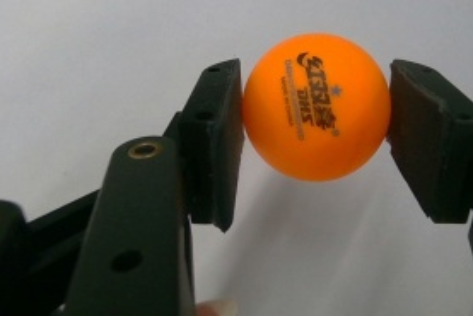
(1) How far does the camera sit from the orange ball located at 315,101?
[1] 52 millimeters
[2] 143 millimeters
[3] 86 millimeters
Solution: [3] 86 millimeters
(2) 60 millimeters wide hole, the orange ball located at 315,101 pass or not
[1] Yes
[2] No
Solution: [1] Yes
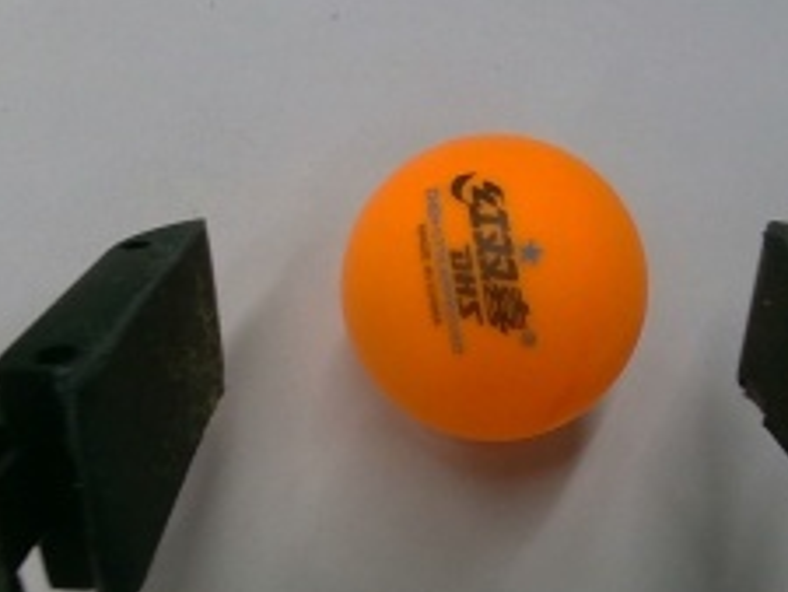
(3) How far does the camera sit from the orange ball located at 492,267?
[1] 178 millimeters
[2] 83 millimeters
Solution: [2] 83 millimeters
